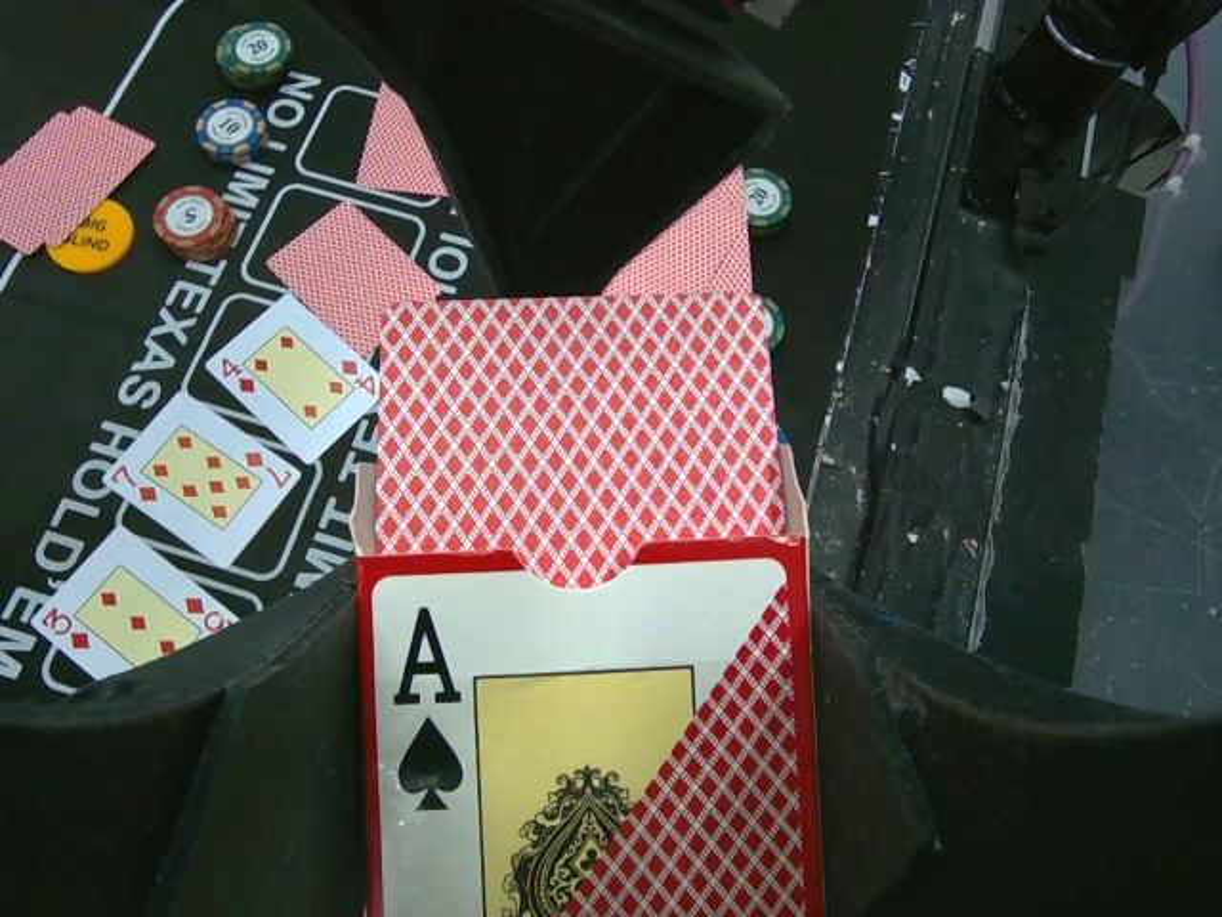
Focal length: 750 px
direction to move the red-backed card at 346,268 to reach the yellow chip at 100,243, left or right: left
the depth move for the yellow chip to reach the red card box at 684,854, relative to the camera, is closer
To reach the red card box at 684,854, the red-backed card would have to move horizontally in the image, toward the right.
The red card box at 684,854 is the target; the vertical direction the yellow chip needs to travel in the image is down.
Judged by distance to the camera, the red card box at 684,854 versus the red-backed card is closer.
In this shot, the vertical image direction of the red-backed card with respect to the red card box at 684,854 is up.
